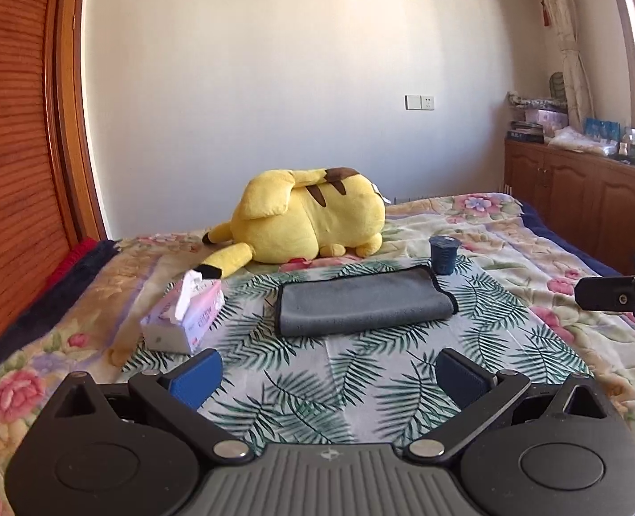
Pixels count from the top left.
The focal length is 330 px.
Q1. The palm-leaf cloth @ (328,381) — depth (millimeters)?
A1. About 384 millimeters

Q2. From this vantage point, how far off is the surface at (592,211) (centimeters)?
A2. About 105.9 centimeters

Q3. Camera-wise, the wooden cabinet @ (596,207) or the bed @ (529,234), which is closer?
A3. The bed

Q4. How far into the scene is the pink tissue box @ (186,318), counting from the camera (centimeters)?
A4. About 44.4 centimeters

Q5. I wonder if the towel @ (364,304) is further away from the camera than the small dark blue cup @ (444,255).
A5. No

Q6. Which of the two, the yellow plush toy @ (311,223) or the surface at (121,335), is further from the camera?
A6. The yellow plush toy @ (311,223)

